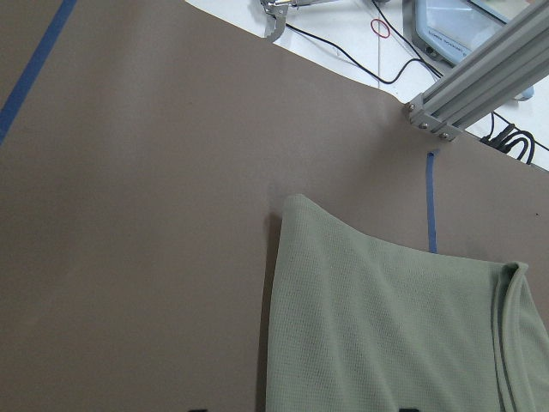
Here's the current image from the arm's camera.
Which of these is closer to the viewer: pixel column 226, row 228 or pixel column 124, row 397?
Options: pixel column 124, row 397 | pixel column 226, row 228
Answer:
pixel column 124, row 397
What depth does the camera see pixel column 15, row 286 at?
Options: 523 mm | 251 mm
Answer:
251 mm
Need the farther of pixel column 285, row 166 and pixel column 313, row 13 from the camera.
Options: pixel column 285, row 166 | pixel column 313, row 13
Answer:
pixel column 313, row 13
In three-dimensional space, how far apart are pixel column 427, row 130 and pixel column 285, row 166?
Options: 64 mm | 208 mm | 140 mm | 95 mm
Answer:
208 mm
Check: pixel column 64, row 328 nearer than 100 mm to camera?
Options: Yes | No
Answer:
No
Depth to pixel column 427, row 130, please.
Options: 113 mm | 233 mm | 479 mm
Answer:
479 mm
